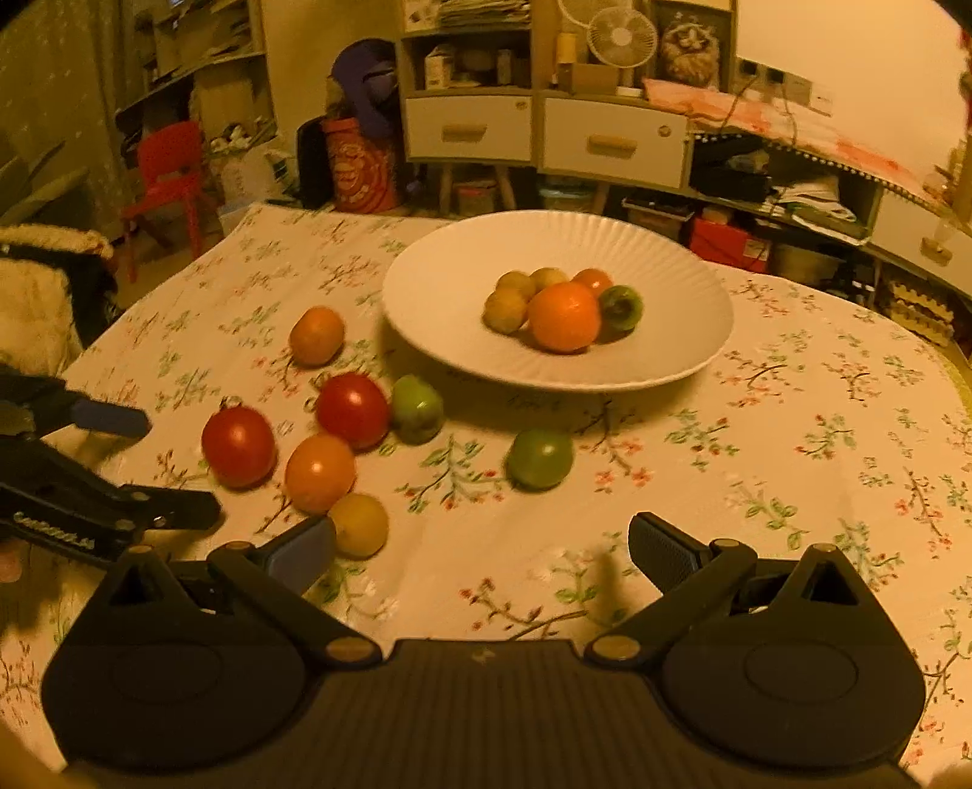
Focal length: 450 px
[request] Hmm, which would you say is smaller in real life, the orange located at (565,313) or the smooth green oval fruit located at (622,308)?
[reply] smooth green oval fruit
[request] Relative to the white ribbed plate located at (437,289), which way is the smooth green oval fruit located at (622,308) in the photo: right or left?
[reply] right
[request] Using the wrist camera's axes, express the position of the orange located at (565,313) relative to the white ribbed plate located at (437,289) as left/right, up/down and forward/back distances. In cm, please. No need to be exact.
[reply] 7 to the right / 2 down / 4 back
